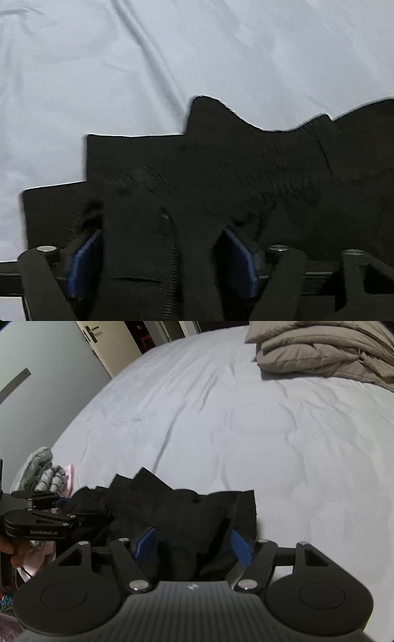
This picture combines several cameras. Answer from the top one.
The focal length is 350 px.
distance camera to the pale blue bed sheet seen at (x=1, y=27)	27 cm
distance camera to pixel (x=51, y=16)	29 cm
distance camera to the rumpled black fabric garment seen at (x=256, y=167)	20 cm
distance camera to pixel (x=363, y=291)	7 cm
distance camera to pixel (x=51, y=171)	21 cm
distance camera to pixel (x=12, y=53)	26 cm
